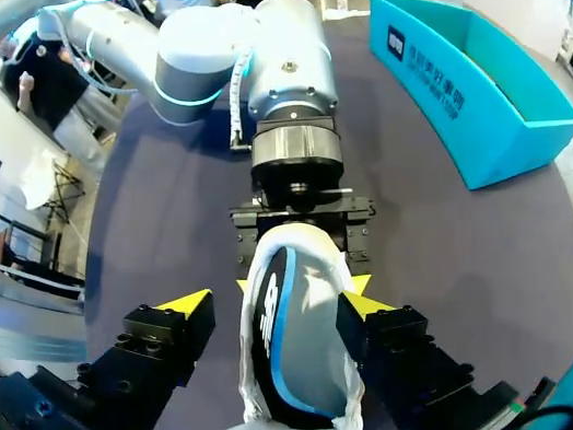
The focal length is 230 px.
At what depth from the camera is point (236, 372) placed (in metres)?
0.212

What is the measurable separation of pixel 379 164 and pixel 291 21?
0.209 m

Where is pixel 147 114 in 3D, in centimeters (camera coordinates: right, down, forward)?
(-33.1, -23.9, 43.8)

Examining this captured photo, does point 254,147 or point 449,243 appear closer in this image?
point 254,147

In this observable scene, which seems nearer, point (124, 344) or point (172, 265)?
point (124, 344)

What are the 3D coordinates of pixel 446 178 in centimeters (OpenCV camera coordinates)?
(21.6, -4.7, 25.3)

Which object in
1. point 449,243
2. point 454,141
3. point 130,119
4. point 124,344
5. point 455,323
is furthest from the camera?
point 130,119

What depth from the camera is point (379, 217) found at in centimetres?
25.3

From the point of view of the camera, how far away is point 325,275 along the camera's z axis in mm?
156

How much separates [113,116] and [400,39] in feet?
6.271

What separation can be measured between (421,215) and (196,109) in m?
0.316

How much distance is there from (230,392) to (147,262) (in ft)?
0.695

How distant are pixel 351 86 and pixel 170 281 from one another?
41.7cm

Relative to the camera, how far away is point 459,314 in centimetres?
19.0

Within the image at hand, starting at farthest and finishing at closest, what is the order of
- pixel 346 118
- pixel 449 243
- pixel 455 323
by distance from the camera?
pixel 346 118, pixel 449 243, pixel 455 323

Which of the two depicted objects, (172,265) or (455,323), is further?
(172,265)

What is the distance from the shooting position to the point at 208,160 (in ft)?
1.093

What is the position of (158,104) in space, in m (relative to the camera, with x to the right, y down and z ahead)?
(-0.174, -0.150, 0.252)

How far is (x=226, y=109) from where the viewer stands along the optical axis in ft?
1.225

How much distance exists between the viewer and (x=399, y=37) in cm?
26.0

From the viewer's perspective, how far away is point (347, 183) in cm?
27.7

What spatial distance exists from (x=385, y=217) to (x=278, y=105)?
170mm

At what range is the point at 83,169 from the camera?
1715 millimetres
